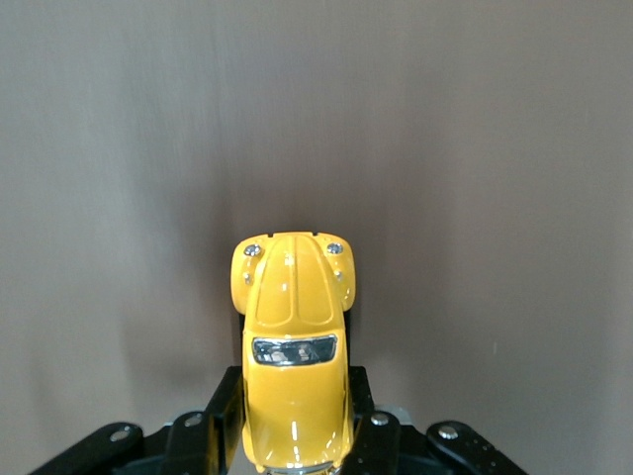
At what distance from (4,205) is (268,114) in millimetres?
100

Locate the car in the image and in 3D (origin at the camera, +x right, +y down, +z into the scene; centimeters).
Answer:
(296,327), at (-0.8, 2.9, 13.2)

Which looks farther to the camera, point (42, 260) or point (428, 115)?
point (428, 115)

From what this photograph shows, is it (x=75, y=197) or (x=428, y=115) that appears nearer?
(x=75, y=197)

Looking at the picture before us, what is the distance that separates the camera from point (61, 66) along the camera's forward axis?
133mm

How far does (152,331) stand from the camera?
0.502 ft

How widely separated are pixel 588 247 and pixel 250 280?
6.57 inches

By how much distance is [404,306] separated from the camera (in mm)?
173

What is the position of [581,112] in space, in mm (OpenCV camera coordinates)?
(121, -60, 176)

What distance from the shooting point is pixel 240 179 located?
0.494 feet

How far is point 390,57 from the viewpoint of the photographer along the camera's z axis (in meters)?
0.154

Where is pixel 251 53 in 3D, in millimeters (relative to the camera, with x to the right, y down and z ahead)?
(-26, -71, 144)

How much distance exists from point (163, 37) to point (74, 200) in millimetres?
68

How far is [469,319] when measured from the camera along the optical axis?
18.1 cm

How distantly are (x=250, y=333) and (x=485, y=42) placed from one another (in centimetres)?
15.3

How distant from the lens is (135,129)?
0.460 feet

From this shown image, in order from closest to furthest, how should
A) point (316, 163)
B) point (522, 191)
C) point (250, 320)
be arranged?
point (250, 320), point (316, 163), point (522, 191)

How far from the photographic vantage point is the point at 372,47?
152 millimetres
